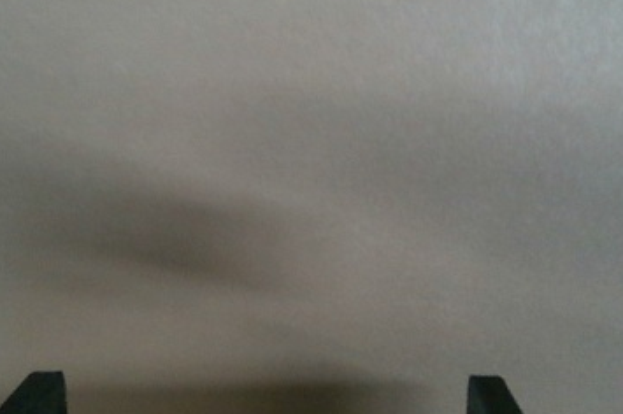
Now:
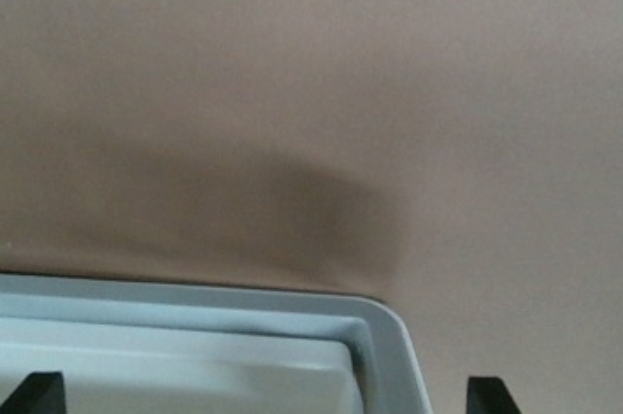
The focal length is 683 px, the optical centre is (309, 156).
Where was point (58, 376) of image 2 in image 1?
on the gripper
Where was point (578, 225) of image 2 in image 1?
out of view
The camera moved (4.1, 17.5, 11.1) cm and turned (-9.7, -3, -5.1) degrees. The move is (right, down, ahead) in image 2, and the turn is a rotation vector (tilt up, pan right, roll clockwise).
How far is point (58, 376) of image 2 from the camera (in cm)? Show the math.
In image 1: it moves with the camera, so can't triangulate
Depth ≈ 14.7 cm
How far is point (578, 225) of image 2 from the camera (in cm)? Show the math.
In image 1: out of view, so can't triangulate
Depth ≈ 20.9 cm
